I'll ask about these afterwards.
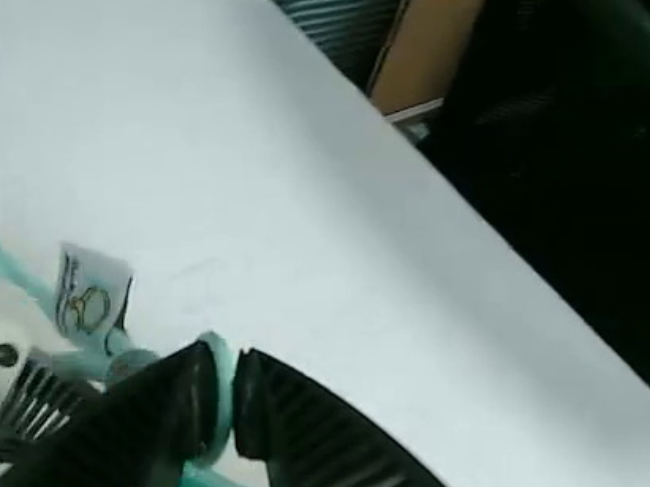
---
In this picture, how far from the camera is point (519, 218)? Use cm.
The distance from the camera to point (519, 218) comes out to 68.0 centimeters.
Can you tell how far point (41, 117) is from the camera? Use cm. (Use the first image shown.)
The camera is separated from point (41, 117) by 46.3 centimeters.
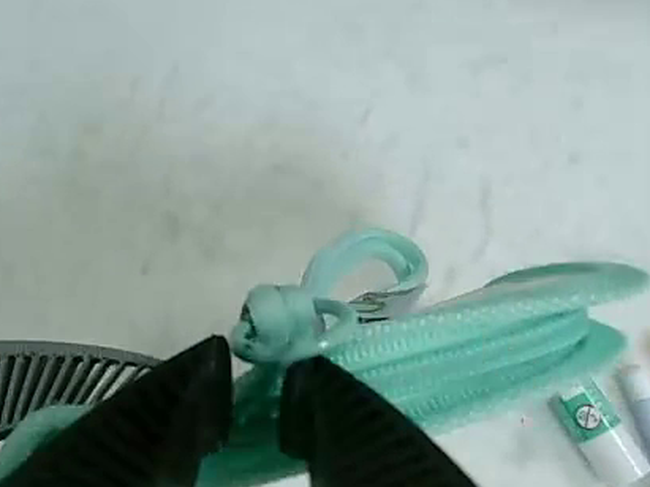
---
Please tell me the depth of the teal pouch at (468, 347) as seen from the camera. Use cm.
The camera depth at the teal pouch at (468, 347) is 16.5 centimeters.
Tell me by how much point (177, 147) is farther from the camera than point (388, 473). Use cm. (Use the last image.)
Seen from the camera, point (177, 147) lies further off than point (388, 473) by about 26.1 centimeters.
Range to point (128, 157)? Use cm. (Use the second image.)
The depth of point (128, 157) is 36.1 centimeters.
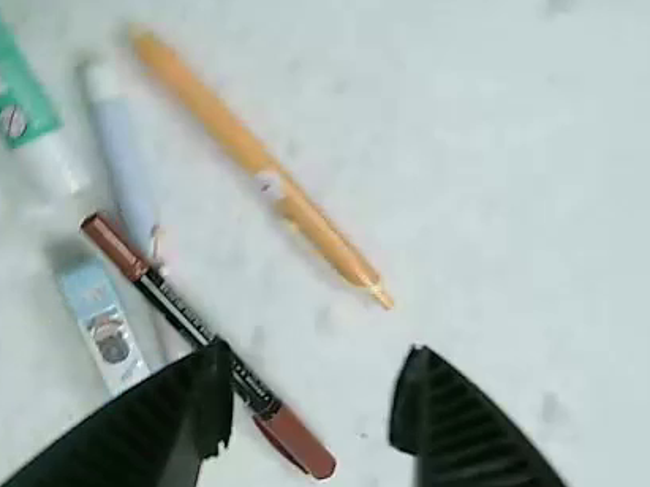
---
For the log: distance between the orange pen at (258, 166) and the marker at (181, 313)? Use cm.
Straight-line distance, the orange pen at (258, 166) to the marker at (181, 313): 6.5 centimeters.
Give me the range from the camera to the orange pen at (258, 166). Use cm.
Relative to the camera, the orange pen at (258, 166) sits at a depth of 28.0 centimeters.
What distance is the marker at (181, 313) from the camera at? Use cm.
The z-distance from the camera to the marker at (181, 313) is 27.2 centimeters.
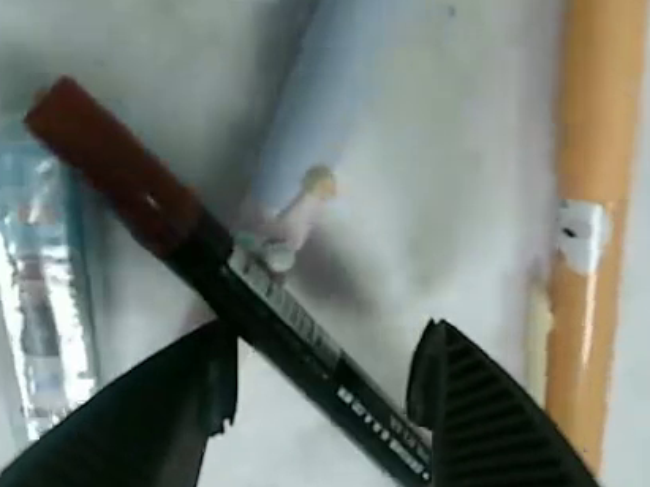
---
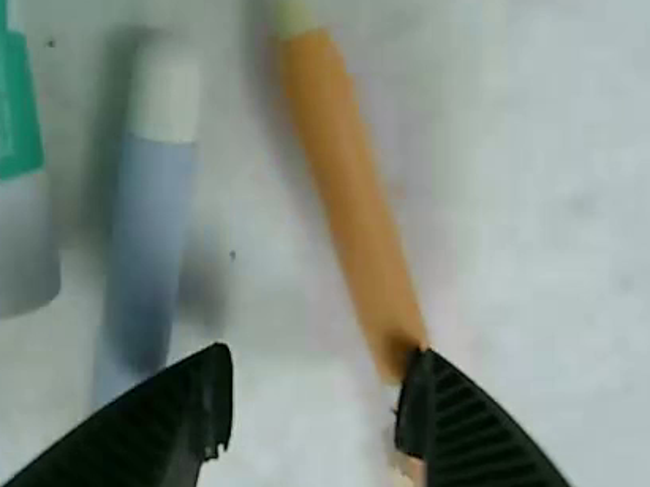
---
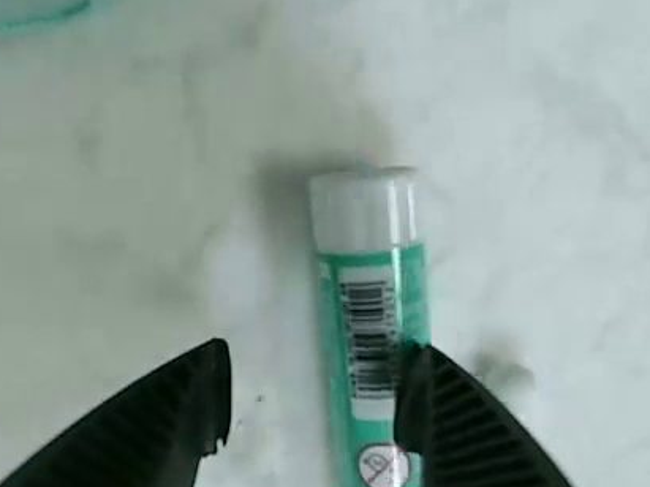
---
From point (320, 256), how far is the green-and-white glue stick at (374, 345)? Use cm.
The segment joining point (320, 256) and the green-and-white glue stick at (374, 345) has a length of 2.1 centimeters.
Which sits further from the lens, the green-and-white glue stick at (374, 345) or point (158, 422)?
From the camera's viewpoint, the farther of point (158, 422) and the green-and-white glue stick at (374, 345) is the green-and-white glue stick at (374, 345).
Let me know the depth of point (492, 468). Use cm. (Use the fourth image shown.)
Measured from the camera, point (492, 468) is 10.0 centimeters away.
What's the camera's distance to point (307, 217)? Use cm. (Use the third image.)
Relative to the camera, point (307, 217) sits at a depth of 28.6 centimeters.
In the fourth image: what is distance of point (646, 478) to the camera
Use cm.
Point (646, 478) is at a depth of 19.2 centimeters.
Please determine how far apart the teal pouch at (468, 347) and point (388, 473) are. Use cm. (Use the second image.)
The distance of the teal pouch at (468, 347) from point (388, 473) is about 6.9 centimeters.
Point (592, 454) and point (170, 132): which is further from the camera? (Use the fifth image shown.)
Comparing point (592, 454) with point (170, 132), the object at greater depth is point (592, 454).
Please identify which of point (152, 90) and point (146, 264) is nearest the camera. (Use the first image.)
Looking at point (152, 90) and point (146, 264), the camera sits closer to point (146, 264).
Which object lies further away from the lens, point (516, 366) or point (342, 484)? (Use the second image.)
Of the pair point (516, 366) and point (342, 484), the one farther out is point (516, 366).
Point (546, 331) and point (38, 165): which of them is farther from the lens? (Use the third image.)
Depth comparison of point (546, 331) and point (38, 165): the farther is point (546, 331).
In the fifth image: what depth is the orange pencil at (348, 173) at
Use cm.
The image puts the orange pencil at (348, 173) at a depth of 13.8 centimeters.
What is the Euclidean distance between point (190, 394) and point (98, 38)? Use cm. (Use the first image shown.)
Between point (190, 394) and point (98, 38), the distance is 47.4 centimeters.
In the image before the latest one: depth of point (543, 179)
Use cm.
The distance between the lens and point (543, 179) is 15.0 centimeters.
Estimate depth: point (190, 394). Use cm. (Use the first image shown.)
Relative to the camera, point (190, 394) sits at a depth of 11.8 centimeters.
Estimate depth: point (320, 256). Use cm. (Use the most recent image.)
From the lens, point (320, 256) is about 14.9 centimeters away.
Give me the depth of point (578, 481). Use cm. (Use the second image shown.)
The estimated depth of point (578, 481) from the camera is 31.8 centimeters.
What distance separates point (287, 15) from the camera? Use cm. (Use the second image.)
Relative to the camera, point (287, 15) sits at a depth of 38.1 centimeters.
